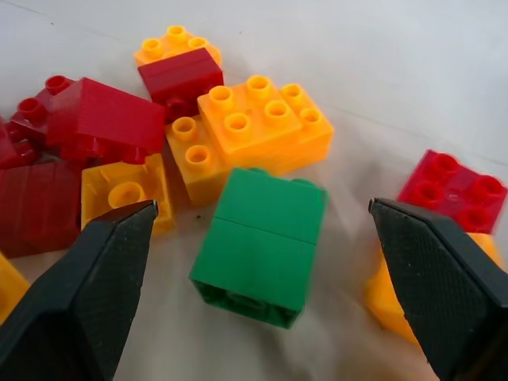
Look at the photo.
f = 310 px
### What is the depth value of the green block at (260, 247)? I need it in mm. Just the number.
97

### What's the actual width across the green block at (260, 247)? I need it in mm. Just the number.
34

